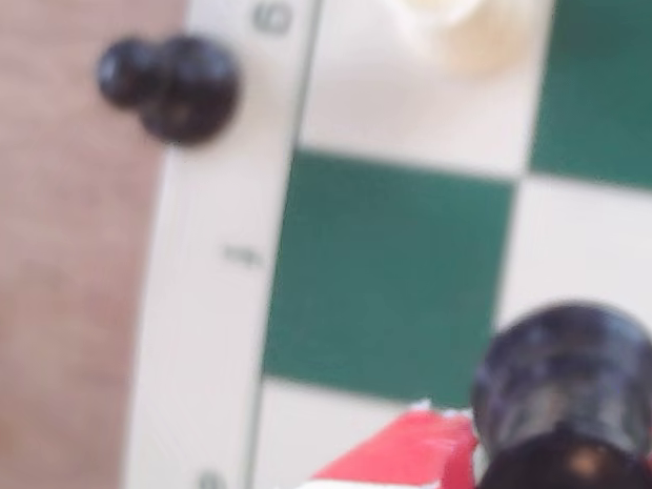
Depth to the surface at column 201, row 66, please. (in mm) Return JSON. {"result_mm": 204}
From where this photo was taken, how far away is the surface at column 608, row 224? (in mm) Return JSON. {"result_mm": 196}
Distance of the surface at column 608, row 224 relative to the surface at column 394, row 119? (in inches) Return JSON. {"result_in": 1.5}
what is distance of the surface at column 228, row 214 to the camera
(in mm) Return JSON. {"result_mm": 212}
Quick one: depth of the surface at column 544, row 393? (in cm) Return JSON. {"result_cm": 11.7}
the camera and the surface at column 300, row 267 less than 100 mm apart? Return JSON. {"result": false}
